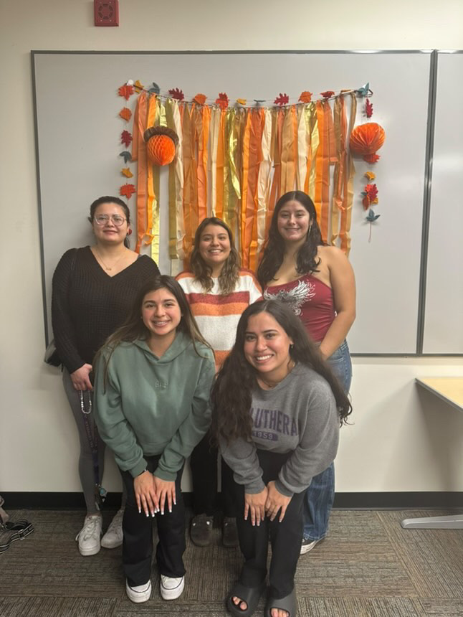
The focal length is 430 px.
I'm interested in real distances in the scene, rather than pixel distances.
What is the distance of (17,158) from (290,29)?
145cm

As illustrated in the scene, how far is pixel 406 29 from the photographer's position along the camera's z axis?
6.61 ft

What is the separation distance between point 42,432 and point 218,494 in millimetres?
993

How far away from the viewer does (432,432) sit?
227cm

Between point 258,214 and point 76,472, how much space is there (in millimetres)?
1670

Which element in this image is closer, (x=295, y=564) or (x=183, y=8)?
(x=295, y=564)

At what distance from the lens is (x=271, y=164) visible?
2.07 meters

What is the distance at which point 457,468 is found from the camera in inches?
90.4

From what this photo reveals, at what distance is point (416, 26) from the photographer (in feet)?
6.61

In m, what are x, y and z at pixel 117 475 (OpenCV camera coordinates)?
(-0.60, 0.89, 2.27)

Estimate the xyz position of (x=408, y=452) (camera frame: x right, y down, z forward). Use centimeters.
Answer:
(95, 77, 228)

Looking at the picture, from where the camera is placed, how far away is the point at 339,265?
6.24 feet

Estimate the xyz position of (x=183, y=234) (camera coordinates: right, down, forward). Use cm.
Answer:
(-24, -36, 211)

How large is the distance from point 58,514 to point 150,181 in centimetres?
179

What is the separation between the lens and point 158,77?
202cm

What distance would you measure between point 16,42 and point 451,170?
2172 mm

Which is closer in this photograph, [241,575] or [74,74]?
[241,575]

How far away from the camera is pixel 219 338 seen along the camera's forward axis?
1.88 metres

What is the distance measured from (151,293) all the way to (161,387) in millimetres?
363

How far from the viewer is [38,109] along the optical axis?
204 cm

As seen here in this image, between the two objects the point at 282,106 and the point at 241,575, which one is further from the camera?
the point at 282,106
